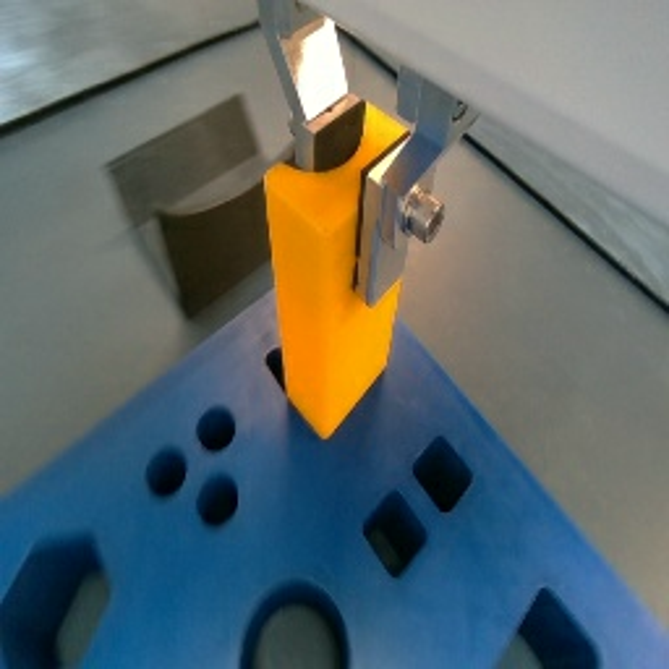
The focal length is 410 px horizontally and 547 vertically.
### Of pixel [288, 228] and pixel [260, 388], which lies nearer to the camera? Answer in a sentence.
The closer one is pixel [288, 228].

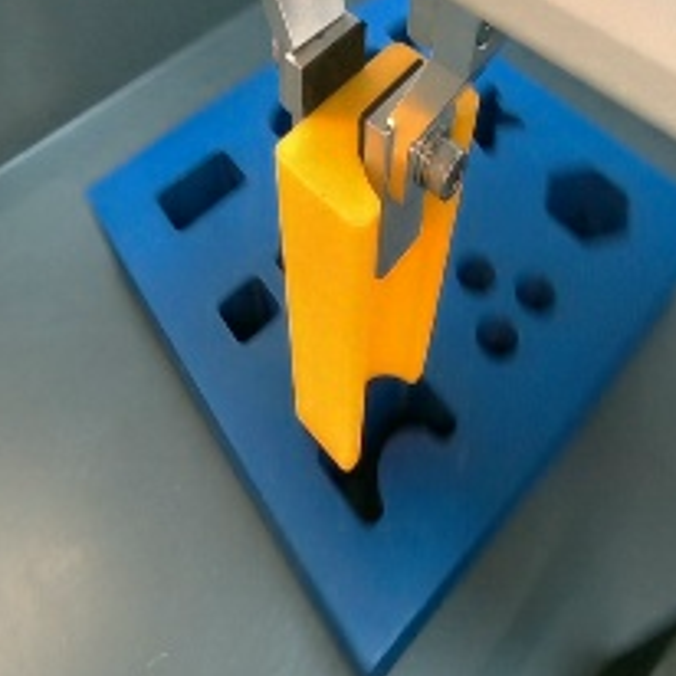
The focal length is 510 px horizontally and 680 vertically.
### Of pixel [480, 132] and pixel [552, 86], which lies nearer to the camera? Answer in a sentence.
The closer one is pixel [480, 132].

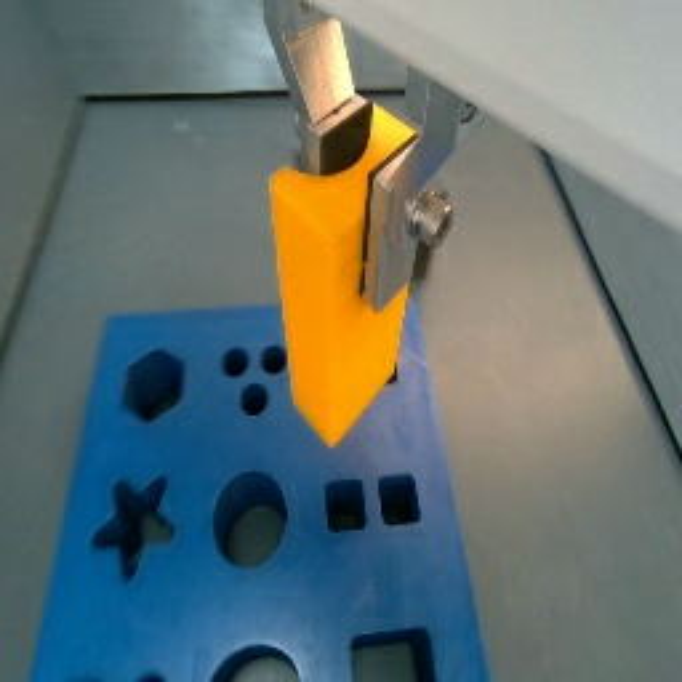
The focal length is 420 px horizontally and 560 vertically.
### Of pixel [70, 571] and pixel [531, 523], which lies nearer to the camera? Answer in a sentence.
The closer one is pixel [70, 571].

